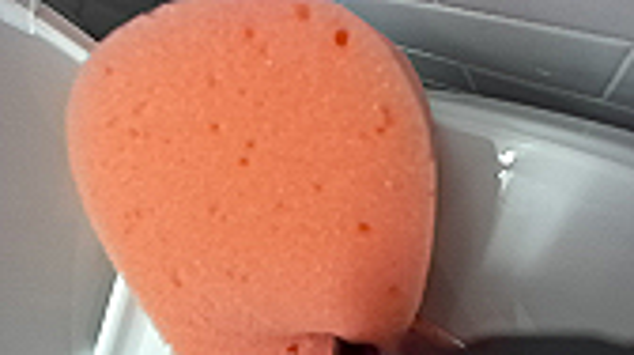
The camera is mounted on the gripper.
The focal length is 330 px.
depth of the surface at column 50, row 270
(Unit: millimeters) 207 mm.
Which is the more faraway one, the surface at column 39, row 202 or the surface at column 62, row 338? The surface at column 62, row 338.
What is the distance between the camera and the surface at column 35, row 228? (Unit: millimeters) 196 mm.
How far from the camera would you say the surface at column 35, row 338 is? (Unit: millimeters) 214 mm.
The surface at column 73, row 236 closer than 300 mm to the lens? Yes.
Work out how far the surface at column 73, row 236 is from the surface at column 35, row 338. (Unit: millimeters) 74 mm.
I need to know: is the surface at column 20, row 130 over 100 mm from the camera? Yes.
